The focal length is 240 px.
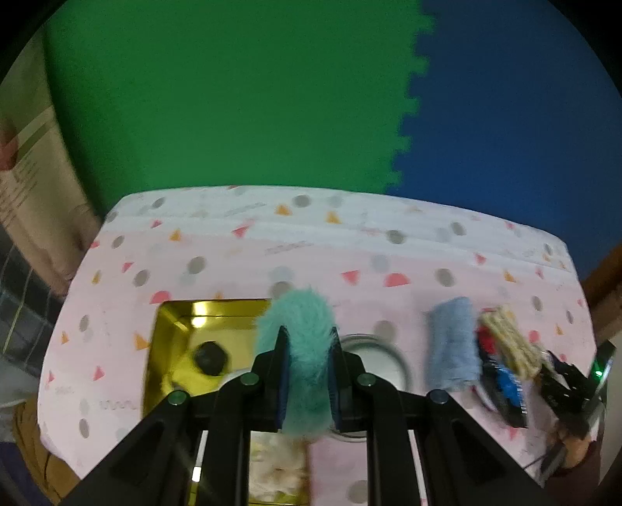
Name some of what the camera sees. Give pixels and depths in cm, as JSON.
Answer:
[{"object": "gold tin", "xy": [171, 323], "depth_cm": 26.3}, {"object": "yellow-and-black toy", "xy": [206, 362], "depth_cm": 23.3}, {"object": "round metal lid", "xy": [373, 362], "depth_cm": 21.8}, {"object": "white cloth", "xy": [272, 467], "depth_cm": 14.8}, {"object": "fluffy teal cloth", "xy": [301, 335], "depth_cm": 11.7}, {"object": "light blue cloth", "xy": [451, 343], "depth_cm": 22.2}]

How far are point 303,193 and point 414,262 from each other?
0.227m

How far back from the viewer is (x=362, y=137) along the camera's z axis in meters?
0.345

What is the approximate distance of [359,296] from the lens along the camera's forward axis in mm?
306

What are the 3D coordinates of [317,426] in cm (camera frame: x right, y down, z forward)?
(0.6, 8.3, 10.6)

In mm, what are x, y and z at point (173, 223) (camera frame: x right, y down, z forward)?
(-246, -82, 388)

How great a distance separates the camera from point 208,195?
0.426 m

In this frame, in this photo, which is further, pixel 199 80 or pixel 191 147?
pixel 191 147

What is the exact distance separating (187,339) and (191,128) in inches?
14.26

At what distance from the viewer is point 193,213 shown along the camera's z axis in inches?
15.75

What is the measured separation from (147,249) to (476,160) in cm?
61.3

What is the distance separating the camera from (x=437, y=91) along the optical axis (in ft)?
0.806

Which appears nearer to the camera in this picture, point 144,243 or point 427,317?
point 427,317

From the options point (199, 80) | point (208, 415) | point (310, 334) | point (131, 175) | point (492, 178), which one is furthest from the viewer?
point (131, 175)

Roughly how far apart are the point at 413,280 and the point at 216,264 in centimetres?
28.8

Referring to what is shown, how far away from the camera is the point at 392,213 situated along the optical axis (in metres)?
0.390

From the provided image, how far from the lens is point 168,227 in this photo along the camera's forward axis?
0.383 m

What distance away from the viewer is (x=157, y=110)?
311mm
